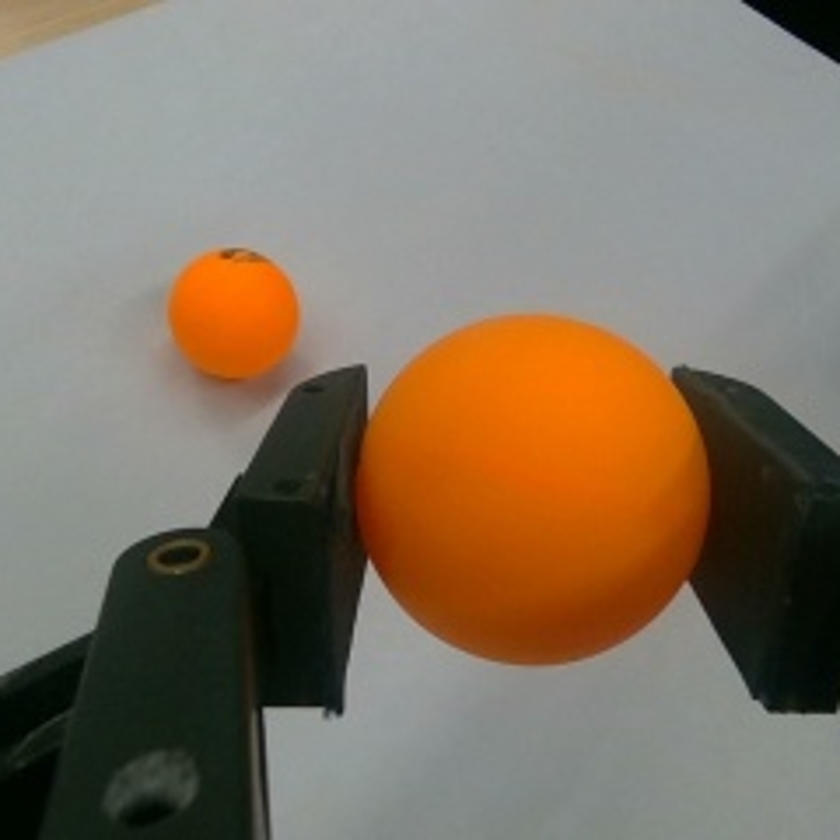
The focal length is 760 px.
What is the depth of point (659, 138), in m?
0.369
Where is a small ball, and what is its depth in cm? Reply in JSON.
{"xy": [232, 313], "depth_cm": 22.4}
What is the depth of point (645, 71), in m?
0.395
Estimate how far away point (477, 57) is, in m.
0.368
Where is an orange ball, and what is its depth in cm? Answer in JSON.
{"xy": [533, 484], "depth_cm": 7.8}
